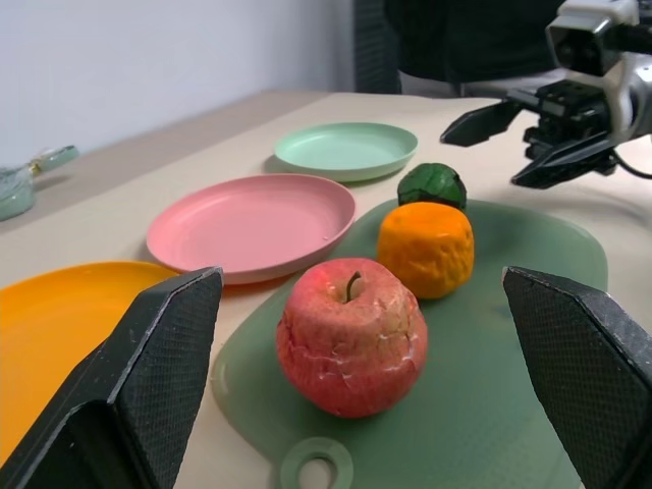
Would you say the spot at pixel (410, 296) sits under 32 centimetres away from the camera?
Yes
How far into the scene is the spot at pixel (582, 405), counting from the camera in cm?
7.0 centimetres
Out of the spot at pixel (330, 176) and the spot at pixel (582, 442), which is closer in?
The spot at pixel (582, 442)
